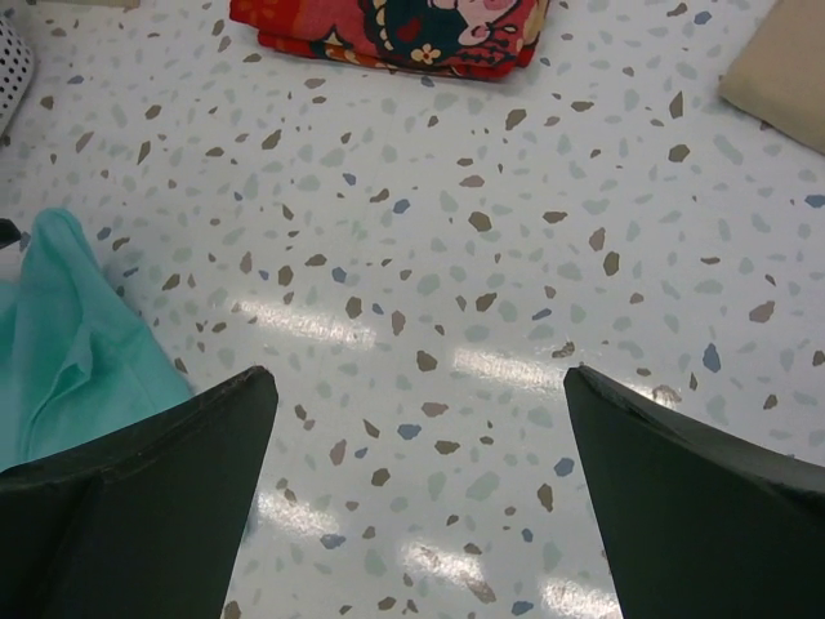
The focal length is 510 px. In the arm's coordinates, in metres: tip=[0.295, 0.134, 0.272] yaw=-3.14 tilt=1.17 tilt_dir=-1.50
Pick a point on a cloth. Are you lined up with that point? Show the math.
Cloth: at (480, 39)
Spot straight below the gripper: (476, 434)
Error right in the image ≈ 0.017 m
Error up in the image ≈ 0.321 m
Image right, in the arm's axes = (cos(yaw), sin(yaw)) = (cos(-3.14), sin(-3.14)) = (-1.000, -0.002)
Image up, in the arm's axes = (-sin(yaw), cos(yaw)) = (0.002, -1.000)
Move = error right · image right + error up · image up = 0.017 · (-1.000, -0.002) + 0.321 · (0.002, -1.000) = (-0.016, -0.321) m
Goal = tip + move = (0.295, 0.134) + (-0.016, -0.321) = (0.279, -0.187) m
Distance to move = √((-0.016)² + (-0.321)²) = 0.321 m
Lined up (within 0.02 m)? 0.321 ≥ 0.02, so no
